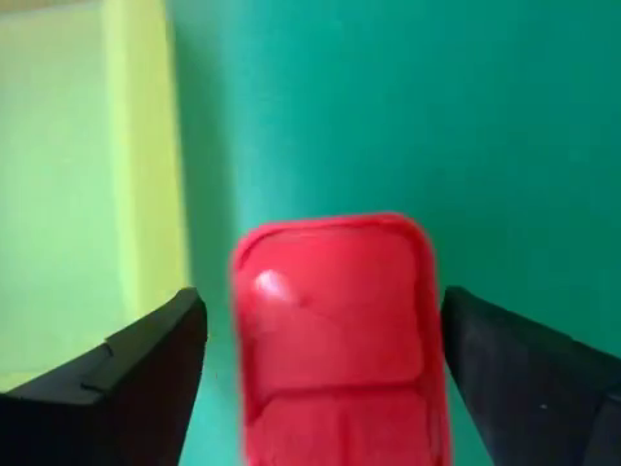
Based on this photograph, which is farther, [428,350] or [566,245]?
[566,245]

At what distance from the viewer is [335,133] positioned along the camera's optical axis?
0.648 feet

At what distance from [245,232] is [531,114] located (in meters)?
0.141

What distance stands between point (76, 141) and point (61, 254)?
2.23 inches

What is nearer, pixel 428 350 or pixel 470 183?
pixel 428 350

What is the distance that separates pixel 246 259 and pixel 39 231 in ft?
0.488

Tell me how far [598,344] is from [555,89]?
114mm

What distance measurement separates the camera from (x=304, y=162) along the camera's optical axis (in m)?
0.198

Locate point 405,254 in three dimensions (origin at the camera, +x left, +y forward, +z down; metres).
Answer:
(-0.023, 0.105, 0.005)

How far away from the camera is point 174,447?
0.261 ft

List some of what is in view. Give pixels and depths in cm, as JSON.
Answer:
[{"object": "lid", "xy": [334, 322], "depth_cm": 10.3}]

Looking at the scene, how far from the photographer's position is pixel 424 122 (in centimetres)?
19.6

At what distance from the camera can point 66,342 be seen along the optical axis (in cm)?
19.2

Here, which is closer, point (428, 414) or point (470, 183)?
point (428, 414)

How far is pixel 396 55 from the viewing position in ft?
0.654

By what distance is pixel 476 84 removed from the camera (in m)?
0.197

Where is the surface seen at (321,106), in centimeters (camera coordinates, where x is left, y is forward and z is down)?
(-0.5, 19.9, -5.9)

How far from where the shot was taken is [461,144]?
0.639ft
